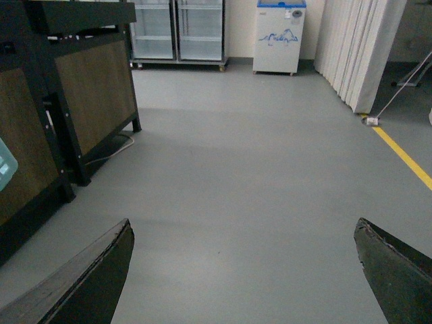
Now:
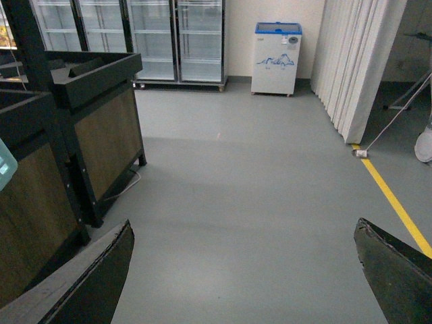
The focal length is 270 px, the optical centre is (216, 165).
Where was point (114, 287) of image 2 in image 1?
on the gripper
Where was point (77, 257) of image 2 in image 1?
on the gripper
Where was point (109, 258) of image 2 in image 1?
on the gripper
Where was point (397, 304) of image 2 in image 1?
on the gripper
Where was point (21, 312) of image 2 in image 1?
on the gripper
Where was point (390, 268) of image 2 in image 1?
on the gripper
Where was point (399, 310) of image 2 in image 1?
on the gripper
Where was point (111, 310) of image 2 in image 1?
on the gripper
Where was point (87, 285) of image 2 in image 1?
on the gripper
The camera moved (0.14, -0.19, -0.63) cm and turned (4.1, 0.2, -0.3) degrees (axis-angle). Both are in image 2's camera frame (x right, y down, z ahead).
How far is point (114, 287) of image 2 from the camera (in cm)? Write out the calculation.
Same point in image 1: it moves with the camera, so can't triangulate
Depth by eye ~ 8.5 cm
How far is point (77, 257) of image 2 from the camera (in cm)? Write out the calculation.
Same point in image 1: it moves with the camera, so can't triangulate
Depth by eye ~ 7.7 cm
